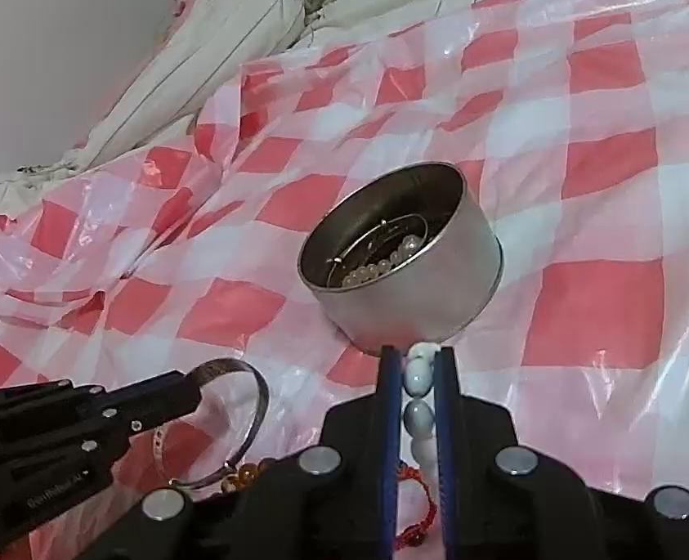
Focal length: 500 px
* **farthest of the point at (60, 396) and the point at (500, 479):** The point at (60, 396)
* **viewer distance to the point at (291, 100):** 0.588 metres
* **estimated depth of the point at (605, 182):** 0.231 metres
* **straight-line distance the point at (32, 33) to the point at (291, 100):** 0.649 metres
* **the point at (22, 410) distance from lens:** 0.201 metres
* **depth to the point at (32, 33):** 0.770 metres
